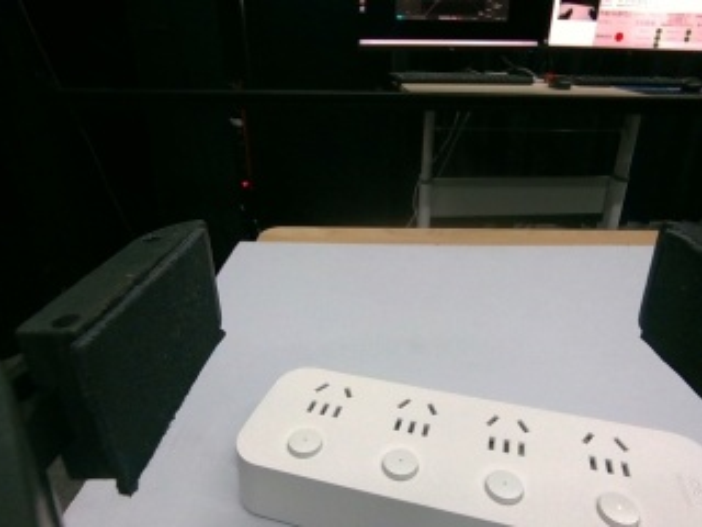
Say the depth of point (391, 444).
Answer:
20.5 cm.
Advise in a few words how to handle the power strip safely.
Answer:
Keep it dry and grip its sides
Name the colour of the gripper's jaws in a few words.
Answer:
Black
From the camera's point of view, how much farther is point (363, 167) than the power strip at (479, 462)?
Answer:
191.1 cm.
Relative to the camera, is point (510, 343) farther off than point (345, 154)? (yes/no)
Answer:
No.
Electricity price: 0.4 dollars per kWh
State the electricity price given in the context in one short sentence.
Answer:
The electricity price is 0.4 dollars per kWh.
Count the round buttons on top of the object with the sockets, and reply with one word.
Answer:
Four
